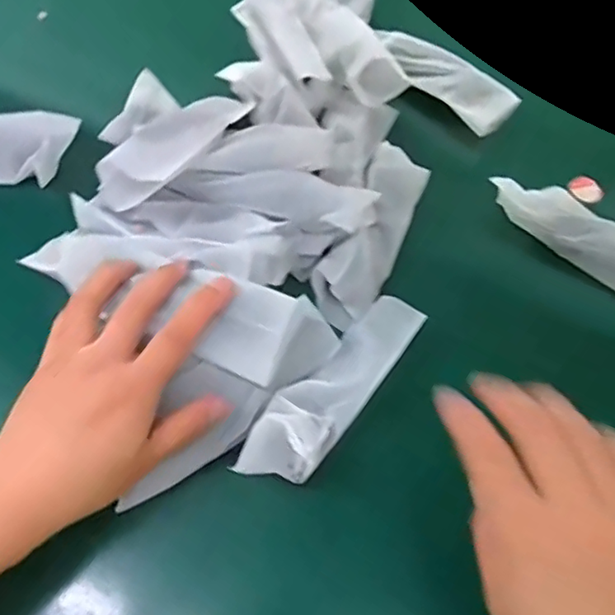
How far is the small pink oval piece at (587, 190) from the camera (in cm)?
45.9
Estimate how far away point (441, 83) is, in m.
0.46
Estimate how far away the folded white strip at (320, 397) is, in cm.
34.3
